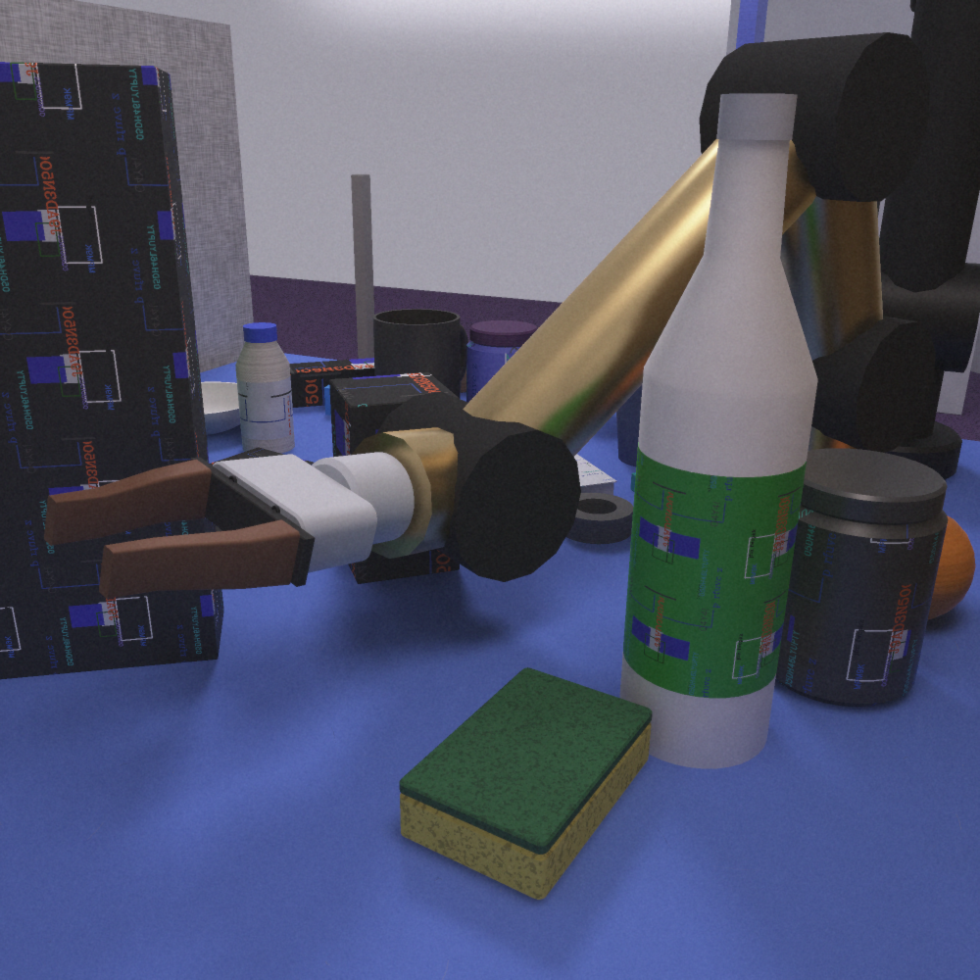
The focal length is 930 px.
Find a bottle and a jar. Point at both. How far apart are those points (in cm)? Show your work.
Bottle: at (265, 391), depth ≈ 85.3 cm
Jar: at (861, 576), depth ≈ 46.7 cm
Gap in the image plane ≈ 41.5 cm
Depth gap = 85.3 - 46.7 = 38.6 cm
Total distance = sqrt(gap in the image plane^2 + depth gap^2) = sqrt(41.5^2 + 38.6^2) = 56.7 cm
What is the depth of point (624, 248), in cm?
53.8
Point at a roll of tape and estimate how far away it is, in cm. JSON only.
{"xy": [604, 524], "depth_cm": 68.9}
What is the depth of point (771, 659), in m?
0.44
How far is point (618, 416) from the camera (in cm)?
85.6
